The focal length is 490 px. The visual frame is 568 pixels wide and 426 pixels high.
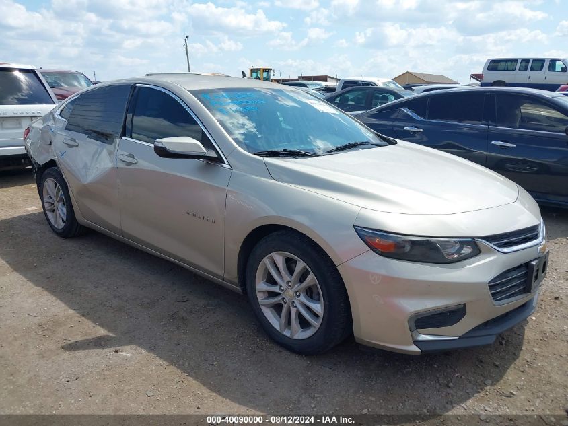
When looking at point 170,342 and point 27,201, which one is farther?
point 27,201

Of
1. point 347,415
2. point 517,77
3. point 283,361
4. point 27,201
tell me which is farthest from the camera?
point 517,77

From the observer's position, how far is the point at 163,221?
3587 millimetres

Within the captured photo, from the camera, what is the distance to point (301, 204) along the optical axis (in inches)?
109

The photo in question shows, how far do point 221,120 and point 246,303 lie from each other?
136 cm

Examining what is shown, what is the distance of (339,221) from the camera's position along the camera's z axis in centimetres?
260

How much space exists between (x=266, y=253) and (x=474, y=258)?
3.82ft

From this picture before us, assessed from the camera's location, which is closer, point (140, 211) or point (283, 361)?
point (283, 361)

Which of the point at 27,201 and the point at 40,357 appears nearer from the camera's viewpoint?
the point at 40,357

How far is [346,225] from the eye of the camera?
101 inches

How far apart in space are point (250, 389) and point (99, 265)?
90.1 inches

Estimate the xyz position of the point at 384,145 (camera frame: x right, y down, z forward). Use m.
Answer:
(0.81, -0.55, 3.93)

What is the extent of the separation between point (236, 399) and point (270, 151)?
5.06 feet

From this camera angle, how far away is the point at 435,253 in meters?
2.46

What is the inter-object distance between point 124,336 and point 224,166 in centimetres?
129

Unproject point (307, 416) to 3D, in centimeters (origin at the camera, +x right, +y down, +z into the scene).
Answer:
(12, 103, 245)

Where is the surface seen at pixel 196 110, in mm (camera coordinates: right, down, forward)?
(-619, -726, 3419)

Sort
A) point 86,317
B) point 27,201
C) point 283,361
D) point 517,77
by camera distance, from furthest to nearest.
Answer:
point 517,77
point 27,201
point 86,317
point 283,361

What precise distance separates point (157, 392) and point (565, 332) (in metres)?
2.59

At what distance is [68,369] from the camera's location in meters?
2.84

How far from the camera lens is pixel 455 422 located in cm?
238

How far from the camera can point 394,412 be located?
247cm

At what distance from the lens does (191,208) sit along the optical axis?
334 cm
